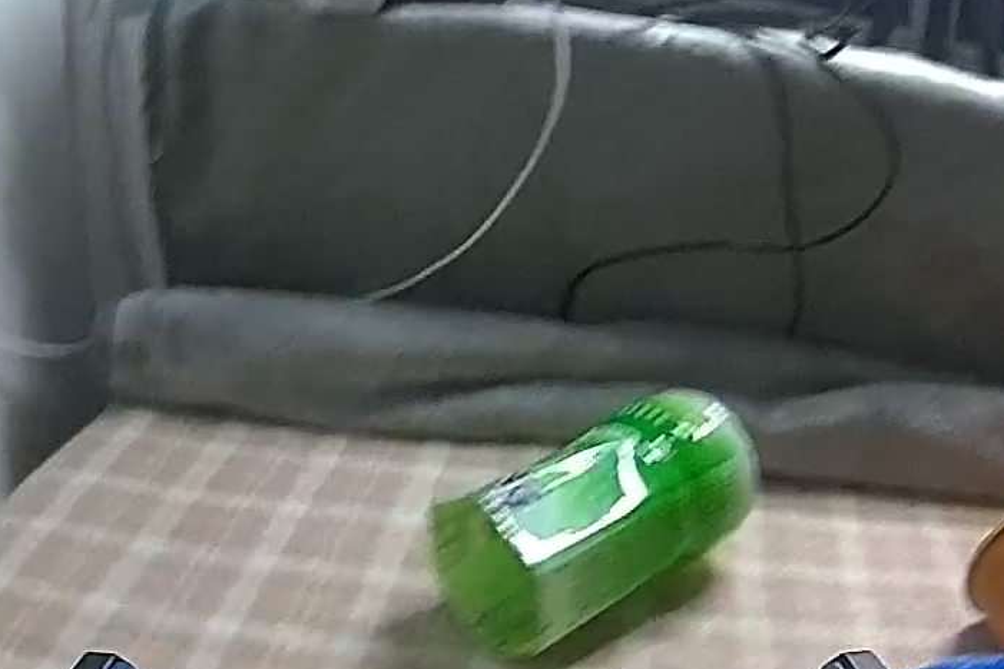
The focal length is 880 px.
(1) What distance separates the grey rolled blanket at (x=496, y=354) from the camera?
Solution: 0.421 m
(2) i wonder if the green bottle is wider than 0.029 m
Write 1 for yes and 0 for no.
Solution: 1
(3) What is the depth value of the green bottle?
Solution: 0.285 m
(4) What is the real-world size of the green bottle at its longest?
Solution: 0.130 m
